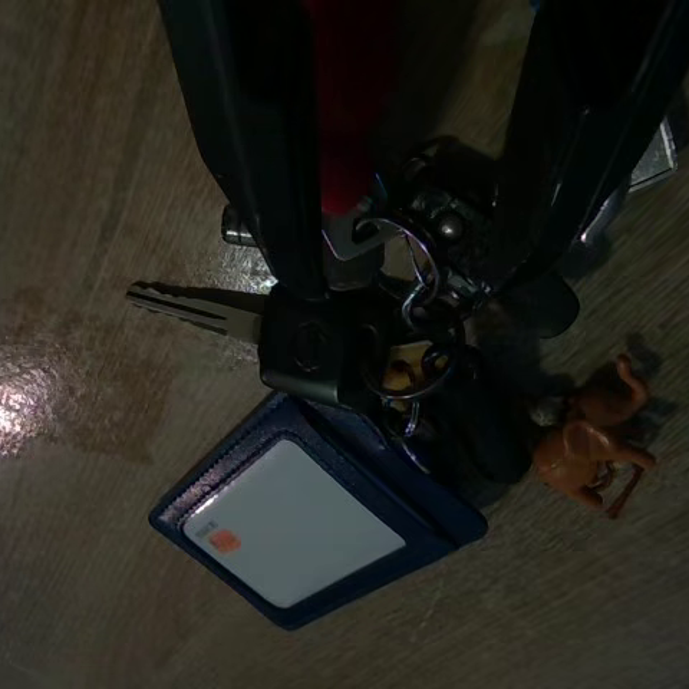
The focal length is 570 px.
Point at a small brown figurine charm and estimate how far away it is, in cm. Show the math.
Location: (574, 458)
Endpoints: (568, 496), (644, 384)
Span in the image = sqrt((644 - 568)**2 + (496 - 384)**2) = 135 px
Physical span ~ 3.3 cm
Depth = focal length * physical span / span in the image = 570 * 3.3 / 135 = 13.9 cm
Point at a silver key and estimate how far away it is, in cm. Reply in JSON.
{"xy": [223, 312], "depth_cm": 14.5}
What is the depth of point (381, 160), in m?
0.124
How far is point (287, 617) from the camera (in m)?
0.208
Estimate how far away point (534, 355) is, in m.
0.140
